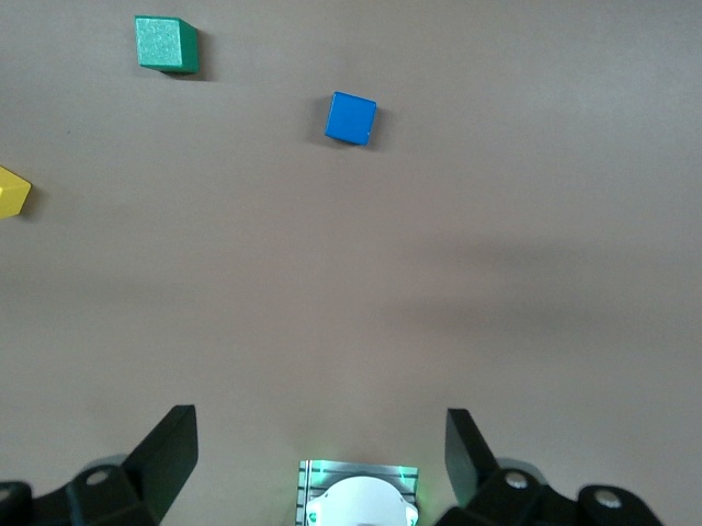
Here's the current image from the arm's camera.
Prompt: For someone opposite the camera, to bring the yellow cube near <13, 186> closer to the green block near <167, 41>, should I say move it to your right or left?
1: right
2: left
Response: 2

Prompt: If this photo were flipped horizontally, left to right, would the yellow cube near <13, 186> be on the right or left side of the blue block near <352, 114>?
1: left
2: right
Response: 2

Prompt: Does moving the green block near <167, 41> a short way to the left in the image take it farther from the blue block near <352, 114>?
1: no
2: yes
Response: 2

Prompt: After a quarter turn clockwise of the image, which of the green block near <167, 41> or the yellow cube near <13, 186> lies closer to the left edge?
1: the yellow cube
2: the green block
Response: 1

